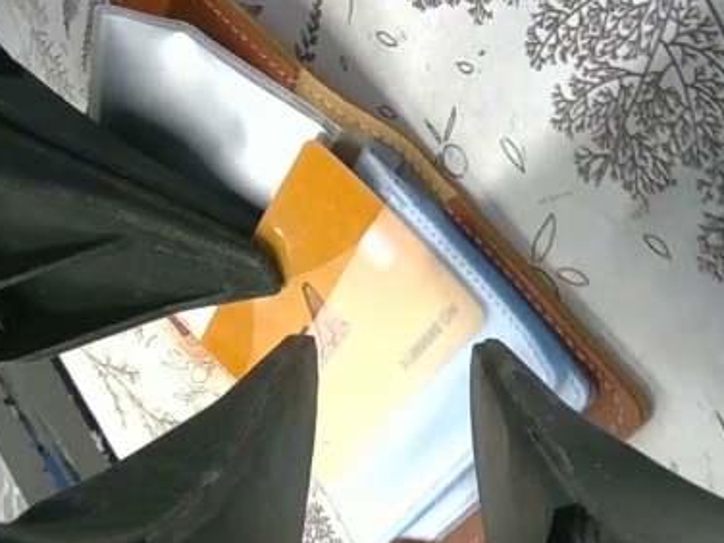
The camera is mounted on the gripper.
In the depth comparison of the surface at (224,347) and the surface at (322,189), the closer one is the surface at (322,189).
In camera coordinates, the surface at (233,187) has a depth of 7.9 inches.
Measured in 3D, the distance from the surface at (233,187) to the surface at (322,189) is 1.2 inches.
